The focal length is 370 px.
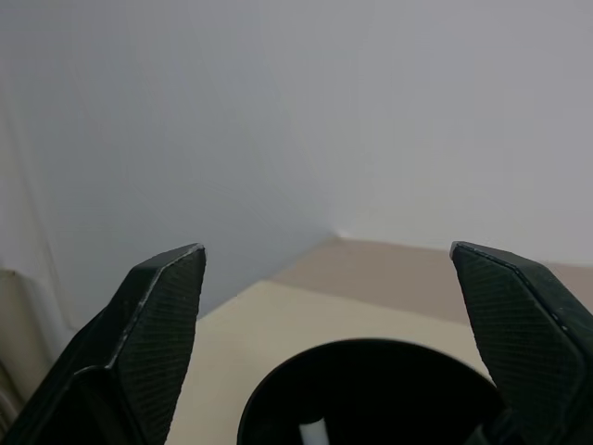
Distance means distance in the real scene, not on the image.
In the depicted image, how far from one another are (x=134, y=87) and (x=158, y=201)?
0.790ft

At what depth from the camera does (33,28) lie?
31.97 inches

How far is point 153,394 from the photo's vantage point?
66 mm

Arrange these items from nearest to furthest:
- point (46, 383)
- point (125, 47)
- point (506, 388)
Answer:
point (46, 383) → point (506, 388) → point (125, 47)

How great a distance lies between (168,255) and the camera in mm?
86

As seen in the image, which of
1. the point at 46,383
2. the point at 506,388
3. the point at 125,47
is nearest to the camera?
the point at 46,383

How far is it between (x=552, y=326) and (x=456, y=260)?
3.9 centimetres

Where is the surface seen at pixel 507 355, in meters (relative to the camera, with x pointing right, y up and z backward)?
(0.043, -0.027, -0.075)

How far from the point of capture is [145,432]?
0.202 ft

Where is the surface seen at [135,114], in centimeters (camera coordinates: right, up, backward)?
(-34.2, 23.1, -75.6)

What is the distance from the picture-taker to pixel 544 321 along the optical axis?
0.06 m

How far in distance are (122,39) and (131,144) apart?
8.21 inches

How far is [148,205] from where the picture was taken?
813 mm

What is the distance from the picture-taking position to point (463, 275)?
0.311 ft

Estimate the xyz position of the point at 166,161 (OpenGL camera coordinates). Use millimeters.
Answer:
(-276, 130, -755)

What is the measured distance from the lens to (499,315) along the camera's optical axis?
0.252 ft

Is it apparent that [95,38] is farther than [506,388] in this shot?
Yes

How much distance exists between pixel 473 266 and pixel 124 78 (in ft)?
2.73

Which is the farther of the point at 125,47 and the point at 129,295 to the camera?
the point at 125,47

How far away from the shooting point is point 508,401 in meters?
0.08

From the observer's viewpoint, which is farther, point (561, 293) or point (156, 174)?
point (156, 174)
